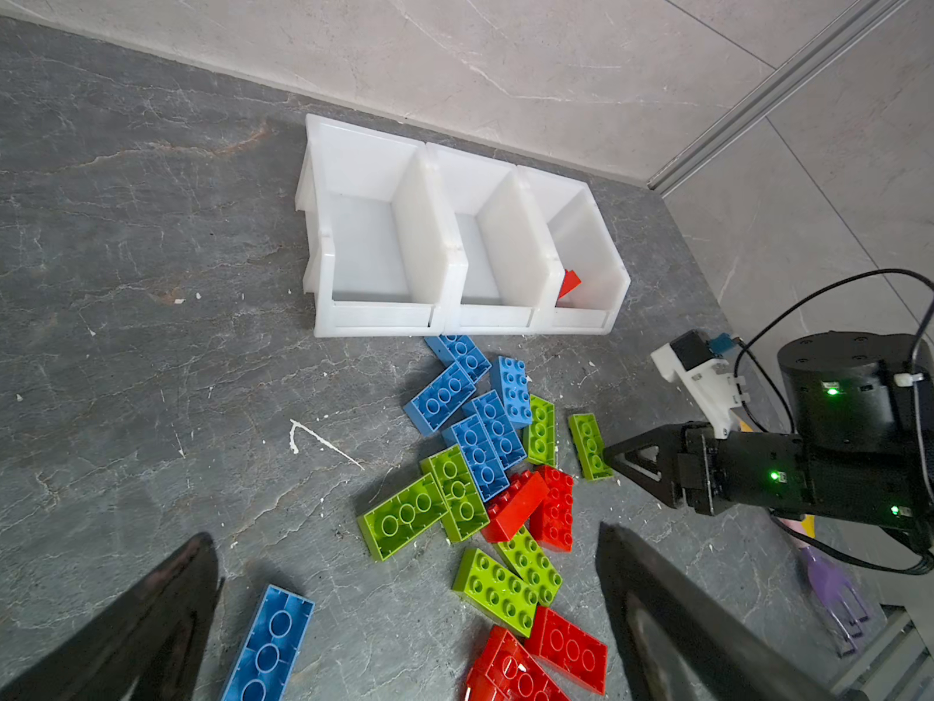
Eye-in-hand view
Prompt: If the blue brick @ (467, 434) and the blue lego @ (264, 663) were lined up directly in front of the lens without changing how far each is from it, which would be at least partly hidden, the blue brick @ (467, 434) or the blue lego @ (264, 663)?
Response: the blue brick

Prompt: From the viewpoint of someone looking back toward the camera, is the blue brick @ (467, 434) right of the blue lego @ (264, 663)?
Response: no

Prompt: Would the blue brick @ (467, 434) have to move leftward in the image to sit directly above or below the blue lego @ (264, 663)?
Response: yes

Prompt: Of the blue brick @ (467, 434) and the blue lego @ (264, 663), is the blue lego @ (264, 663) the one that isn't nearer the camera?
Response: no

